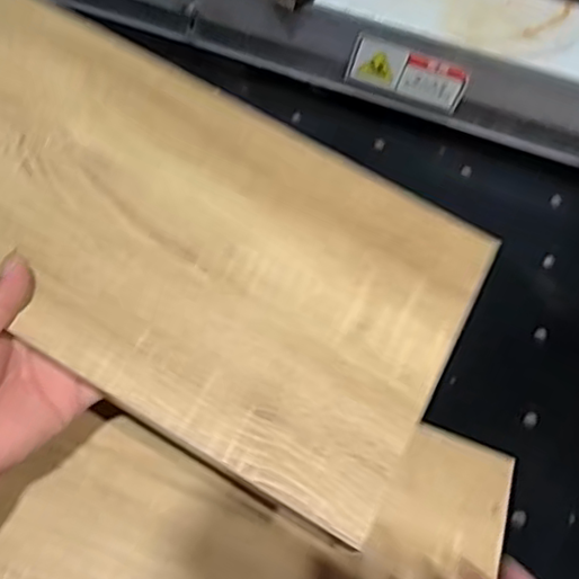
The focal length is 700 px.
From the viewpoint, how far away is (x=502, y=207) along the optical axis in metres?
0.657

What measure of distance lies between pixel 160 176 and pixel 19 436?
16.8 cm

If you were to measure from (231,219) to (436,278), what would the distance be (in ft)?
0.403

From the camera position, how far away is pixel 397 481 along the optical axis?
0.462m

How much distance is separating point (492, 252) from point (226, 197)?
16.1cm

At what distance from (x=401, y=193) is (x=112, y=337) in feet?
0.641

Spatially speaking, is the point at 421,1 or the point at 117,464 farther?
the point at 421,1

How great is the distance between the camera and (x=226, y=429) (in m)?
0.360

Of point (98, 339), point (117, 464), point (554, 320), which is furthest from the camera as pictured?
point (554, 320)

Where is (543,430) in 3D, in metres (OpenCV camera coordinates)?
(0.184, 0.103, 0.552)

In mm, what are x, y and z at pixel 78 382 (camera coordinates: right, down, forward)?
(-117, 51, 375)

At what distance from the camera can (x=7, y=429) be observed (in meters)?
0.343

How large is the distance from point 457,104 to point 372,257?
0.916 ft

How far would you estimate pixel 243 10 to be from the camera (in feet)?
2.017

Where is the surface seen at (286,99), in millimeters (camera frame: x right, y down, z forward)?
(-4, -189, 688)

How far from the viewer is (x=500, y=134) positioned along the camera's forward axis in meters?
0.654

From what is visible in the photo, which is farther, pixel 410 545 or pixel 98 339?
pixel 410 545

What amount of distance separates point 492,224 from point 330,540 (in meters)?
0.334

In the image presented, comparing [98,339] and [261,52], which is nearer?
[98,339]

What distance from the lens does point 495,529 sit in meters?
0.461

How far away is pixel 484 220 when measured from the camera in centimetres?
64.6

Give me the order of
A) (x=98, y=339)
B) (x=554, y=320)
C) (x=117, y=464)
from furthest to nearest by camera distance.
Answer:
1. (x=554, y=320)
2. (x=117, y=464)
3. (x=98, y=339)

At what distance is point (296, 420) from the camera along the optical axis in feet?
1.213
